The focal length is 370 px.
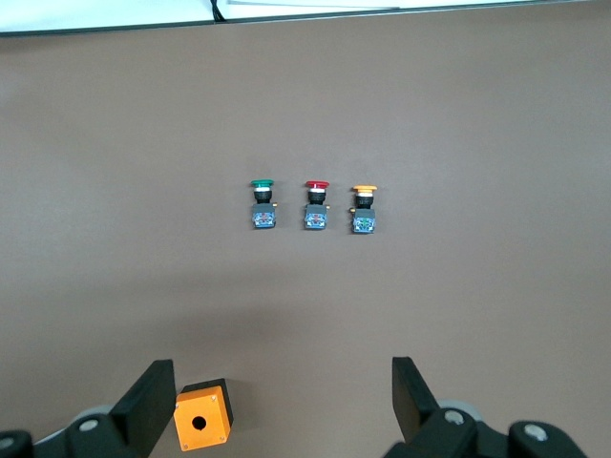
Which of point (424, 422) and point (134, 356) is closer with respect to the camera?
point (424, 422)

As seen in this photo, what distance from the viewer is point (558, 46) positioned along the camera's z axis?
2.053 feet

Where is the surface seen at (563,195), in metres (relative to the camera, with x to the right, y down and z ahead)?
(0.444, -0.061, 0.634)

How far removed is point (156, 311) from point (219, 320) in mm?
108

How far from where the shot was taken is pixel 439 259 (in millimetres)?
635

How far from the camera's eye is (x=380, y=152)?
629 mm

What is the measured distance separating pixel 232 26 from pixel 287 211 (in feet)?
1.069

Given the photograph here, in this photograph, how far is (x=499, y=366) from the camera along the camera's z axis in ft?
2.102

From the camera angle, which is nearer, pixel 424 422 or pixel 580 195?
pixel 424 422

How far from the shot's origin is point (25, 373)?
2.050ft

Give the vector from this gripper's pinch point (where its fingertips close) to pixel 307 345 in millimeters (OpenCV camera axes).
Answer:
(11, 139, 470)

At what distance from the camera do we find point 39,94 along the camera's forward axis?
2.022ft

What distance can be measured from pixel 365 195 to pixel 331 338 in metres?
0.251

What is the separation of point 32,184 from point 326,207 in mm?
497

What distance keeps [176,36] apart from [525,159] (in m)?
0.631

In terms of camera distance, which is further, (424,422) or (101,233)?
(101,233)

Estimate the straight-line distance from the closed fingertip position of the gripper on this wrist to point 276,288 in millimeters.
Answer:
471

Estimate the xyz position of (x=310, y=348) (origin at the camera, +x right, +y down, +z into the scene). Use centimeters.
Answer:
(0.5, 20.3, 63.4)

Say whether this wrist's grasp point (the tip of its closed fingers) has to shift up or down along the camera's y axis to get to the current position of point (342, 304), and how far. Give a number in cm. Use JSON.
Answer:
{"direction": "down", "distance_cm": 6.8}

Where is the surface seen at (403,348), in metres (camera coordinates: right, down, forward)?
(0.165, 0.205, 0.637)

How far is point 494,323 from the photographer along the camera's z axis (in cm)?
63.9

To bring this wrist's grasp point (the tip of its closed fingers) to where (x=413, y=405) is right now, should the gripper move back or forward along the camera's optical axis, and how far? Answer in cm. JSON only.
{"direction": "back", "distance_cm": 4.8}

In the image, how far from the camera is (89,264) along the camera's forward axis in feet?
2.047

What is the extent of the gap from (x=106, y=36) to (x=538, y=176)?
77.4cm

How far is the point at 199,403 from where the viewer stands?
0.572 metres
